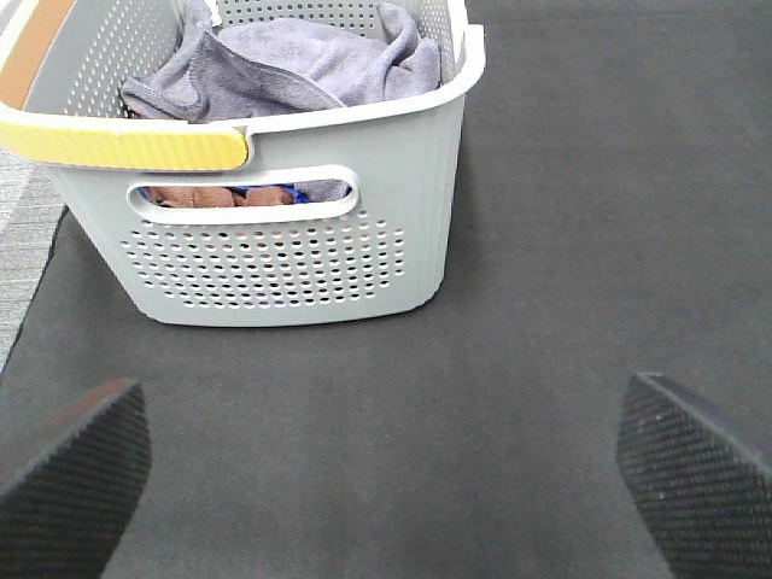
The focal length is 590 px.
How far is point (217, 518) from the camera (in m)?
0.349
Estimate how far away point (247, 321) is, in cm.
41.8
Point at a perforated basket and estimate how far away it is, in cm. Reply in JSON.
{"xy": [363, 253], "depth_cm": 36.7}
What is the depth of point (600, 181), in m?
0.522
